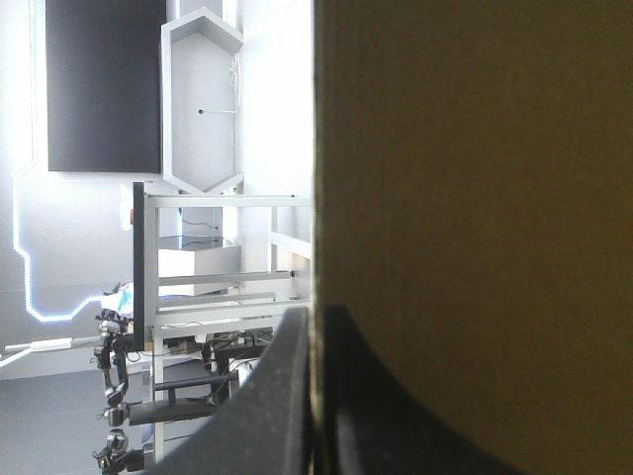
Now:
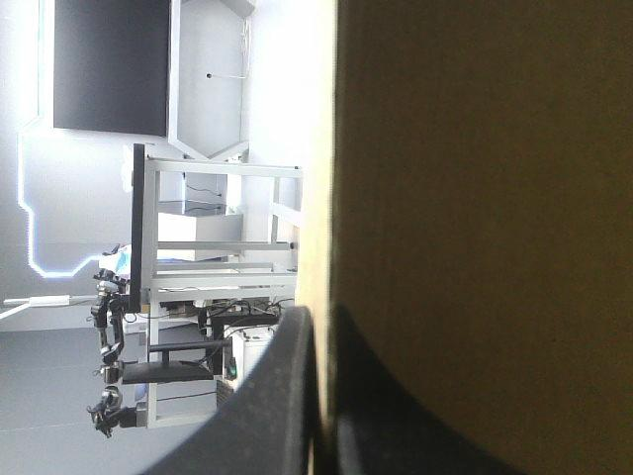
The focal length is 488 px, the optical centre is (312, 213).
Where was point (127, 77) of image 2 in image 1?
[120, 118]
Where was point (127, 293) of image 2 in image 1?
[129, 332]
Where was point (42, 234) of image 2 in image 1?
[39, 277]
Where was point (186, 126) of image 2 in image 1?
[180, 162]
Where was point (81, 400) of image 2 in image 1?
[86, 446]
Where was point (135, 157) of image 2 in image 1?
[134, 196]
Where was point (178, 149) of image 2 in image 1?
[174, 185]
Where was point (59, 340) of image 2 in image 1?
[61, 386]
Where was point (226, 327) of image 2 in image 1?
[230, 360]
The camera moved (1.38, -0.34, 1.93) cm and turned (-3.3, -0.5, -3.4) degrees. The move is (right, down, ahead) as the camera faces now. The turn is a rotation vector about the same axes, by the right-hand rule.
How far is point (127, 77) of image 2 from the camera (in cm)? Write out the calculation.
Same point in image 1: (120, 118)
Lens distortion: small
Corrected for the turn = (120, 118) rotated by (3.3, 0.5, 3.4) degrees = (129, 78)
Parallax in x = 129 - 127 = 2 px, too small to triangulate
Estimated depth ≈ 509.2 cm
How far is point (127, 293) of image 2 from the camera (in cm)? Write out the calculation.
Same point in image 1: (129, 332)
Lens distortion: small
Corrected for the turn = (129, 332) rotated by (3.3, 0.5, 3.4) degrees = (130, 292)
Parallax in x = 130 - 127 = 3 px, too small to triangulate
Estimated depth ≈ 241.0 cm
